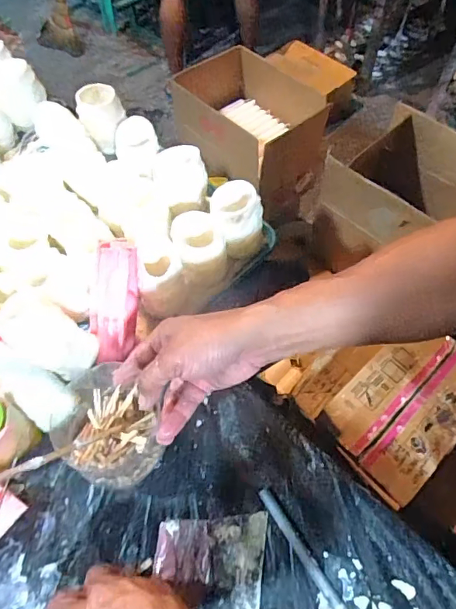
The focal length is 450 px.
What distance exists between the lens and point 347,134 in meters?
1.75

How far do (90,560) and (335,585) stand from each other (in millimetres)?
236

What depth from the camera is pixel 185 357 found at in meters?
0.39

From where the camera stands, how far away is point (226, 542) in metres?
0.47

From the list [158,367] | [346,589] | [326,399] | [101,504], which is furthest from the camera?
[326,399]

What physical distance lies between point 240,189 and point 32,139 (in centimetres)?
40.1

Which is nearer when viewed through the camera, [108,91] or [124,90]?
[108,91]

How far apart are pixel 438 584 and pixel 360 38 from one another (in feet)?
7.06

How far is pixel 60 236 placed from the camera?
24.78 inches

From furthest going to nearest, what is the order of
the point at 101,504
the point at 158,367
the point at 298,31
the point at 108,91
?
the point at 298,31 > the point at 108,91 > the point at 101,504 > the point at 158,367

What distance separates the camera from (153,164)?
66.3 centimetres

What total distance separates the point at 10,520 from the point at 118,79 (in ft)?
6.39

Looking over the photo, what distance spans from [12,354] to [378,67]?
6.427 ft

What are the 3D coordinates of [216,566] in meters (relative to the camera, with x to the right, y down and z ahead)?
(-0.009, 0.248, 0.464)

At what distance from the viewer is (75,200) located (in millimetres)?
650

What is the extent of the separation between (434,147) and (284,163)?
0.41 metres

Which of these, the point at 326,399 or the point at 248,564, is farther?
the point at 326,399

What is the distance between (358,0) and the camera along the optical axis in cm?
169.2

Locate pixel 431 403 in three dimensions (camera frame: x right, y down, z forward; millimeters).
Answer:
(411, 195, 913)

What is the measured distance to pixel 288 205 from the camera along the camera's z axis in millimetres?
1397

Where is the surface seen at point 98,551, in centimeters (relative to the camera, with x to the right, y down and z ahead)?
(-12.5, 23.9, 48.1)

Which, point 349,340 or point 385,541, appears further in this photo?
point 385,541

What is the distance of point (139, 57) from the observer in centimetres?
201.0
